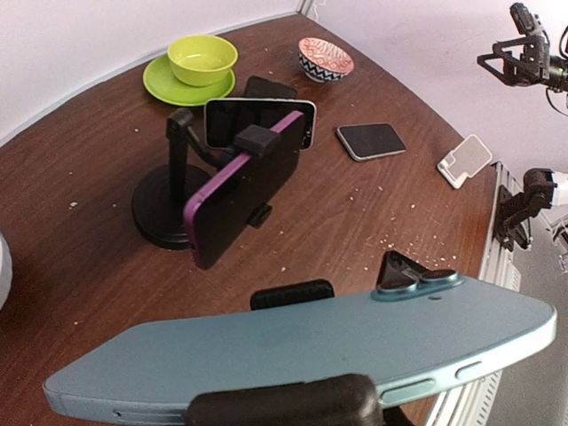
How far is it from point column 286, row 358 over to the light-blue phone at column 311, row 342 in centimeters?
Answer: ~1.1 cm
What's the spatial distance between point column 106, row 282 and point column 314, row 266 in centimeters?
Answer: ~24.6 cm
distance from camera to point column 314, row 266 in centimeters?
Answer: ~36.9 cm
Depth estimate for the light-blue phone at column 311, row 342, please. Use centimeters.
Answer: ~7.8 cm
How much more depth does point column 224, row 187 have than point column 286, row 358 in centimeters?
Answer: ~11.5 cm
